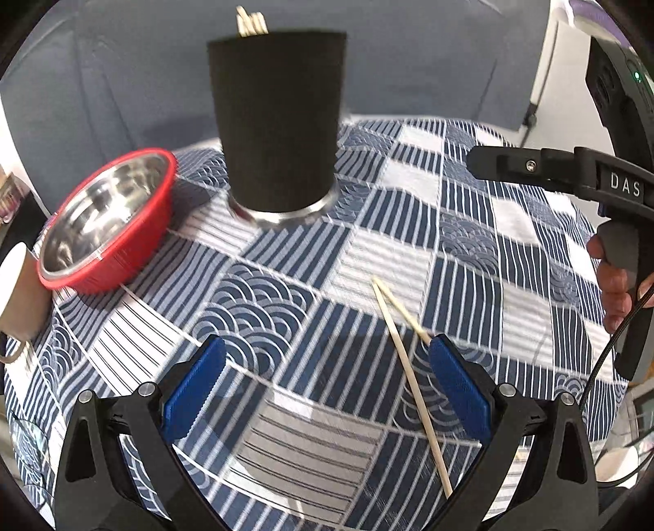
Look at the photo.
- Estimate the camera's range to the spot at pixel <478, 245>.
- Approximately 223 mm
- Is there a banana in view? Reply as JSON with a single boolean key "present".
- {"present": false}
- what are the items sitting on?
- They're on a blue and white patchwork-patterned cloth.
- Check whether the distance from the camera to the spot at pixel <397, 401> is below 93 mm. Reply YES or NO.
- NO
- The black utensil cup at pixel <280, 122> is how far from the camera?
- Approximately 149 mm
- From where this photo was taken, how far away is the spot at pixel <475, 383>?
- Approximately 69 mm
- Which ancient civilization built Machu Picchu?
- The Inca built Machu Picchu.
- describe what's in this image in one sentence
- Blue-padded gripper jaws are held over a patterned cloth with loose chopsticks, a black cylindrical holder with more sticks in it, a red bowl with a metallic inside and part of a mug, while a hand and another black device marked DAS show at the right.
